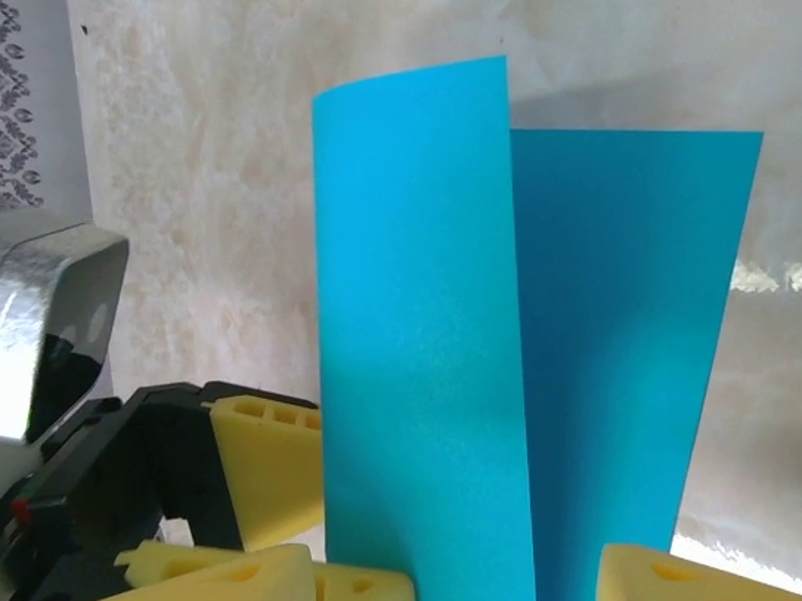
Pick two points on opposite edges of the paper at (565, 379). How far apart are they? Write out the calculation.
True size ≈ 7.7 cm
Edge pixels: (322, 379), (705, 379)
Apparent size = 705 − 322 = 383 px
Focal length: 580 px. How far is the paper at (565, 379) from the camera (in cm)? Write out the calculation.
Distance from the camera = focal length × true size / apparent size = 580 × 7.7 / 383 = 11.7 cm
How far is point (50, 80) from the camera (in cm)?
57.7
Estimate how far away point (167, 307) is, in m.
0.40
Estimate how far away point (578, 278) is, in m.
0.13
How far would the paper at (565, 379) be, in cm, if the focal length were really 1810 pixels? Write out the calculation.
Distance from the camera = focal length × true size / apparent size = 1810 × 7.7 / 383 = 36.4 cm
